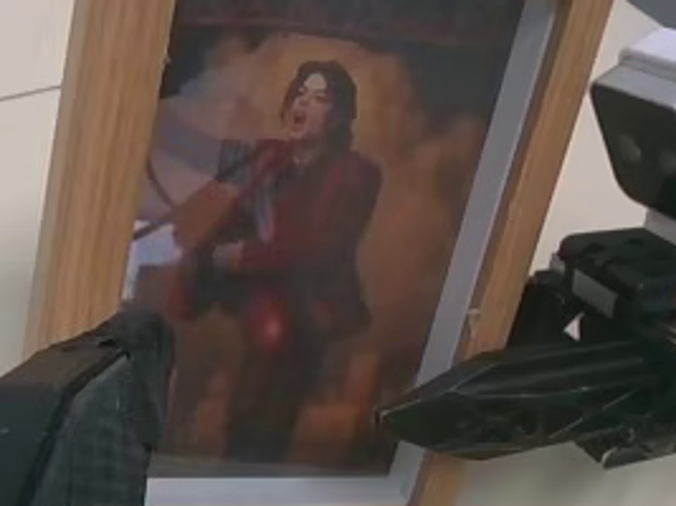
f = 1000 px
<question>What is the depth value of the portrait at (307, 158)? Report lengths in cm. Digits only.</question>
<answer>21.0</answer>
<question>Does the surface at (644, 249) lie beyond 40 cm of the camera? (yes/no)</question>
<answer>No</answer>
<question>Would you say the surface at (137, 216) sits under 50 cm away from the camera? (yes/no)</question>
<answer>Yes</answer>
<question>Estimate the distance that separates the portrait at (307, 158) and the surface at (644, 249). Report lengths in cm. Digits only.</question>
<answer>11.2</answer>
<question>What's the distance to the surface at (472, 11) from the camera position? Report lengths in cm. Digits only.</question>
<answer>20.9</answer>
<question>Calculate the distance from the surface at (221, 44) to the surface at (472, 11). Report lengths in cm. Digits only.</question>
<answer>5.4</answer>
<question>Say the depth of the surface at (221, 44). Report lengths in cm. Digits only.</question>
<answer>19.1</answer>
